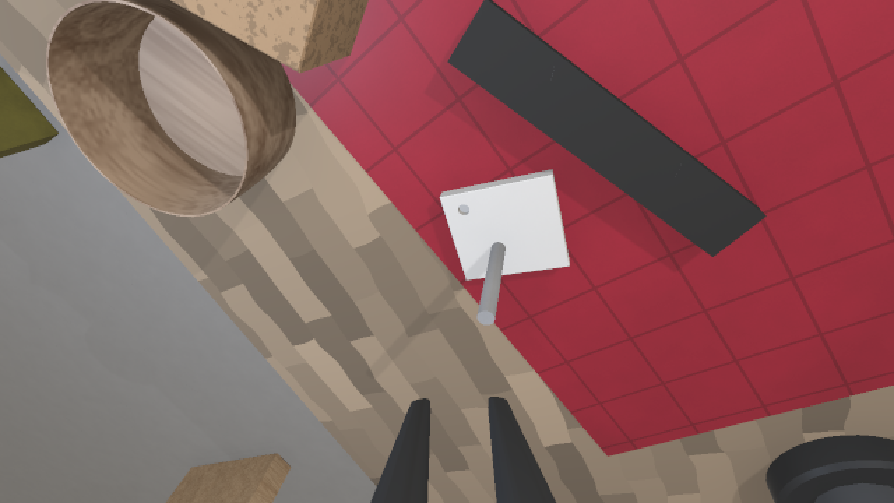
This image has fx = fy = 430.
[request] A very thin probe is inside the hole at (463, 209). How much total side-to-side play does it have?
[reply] 0.6 cm
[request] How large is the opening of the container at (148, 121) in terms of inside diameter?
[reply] 9.5 cm
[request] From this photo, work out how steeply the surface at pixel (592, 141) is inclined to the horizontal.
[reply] 0 degrees
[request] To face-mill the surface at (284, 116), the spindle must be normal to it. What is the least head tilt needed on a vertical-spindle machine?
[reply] 85 degrees
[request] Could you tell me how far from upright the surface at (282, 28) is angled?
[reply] 90 degrees
